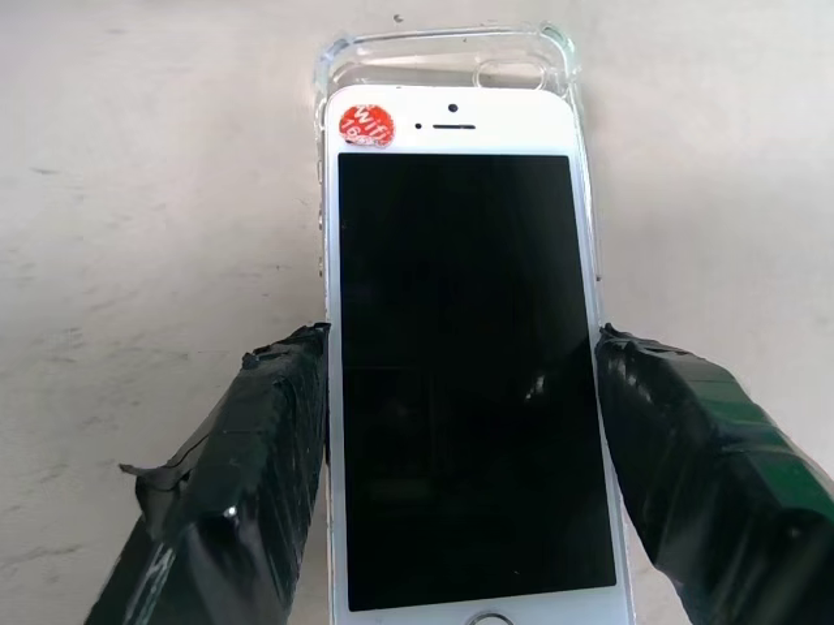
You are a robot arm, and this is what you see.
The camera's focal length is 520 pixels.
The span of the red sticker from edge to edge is 0.4 in.
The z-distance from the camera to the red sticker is 4.3 in.
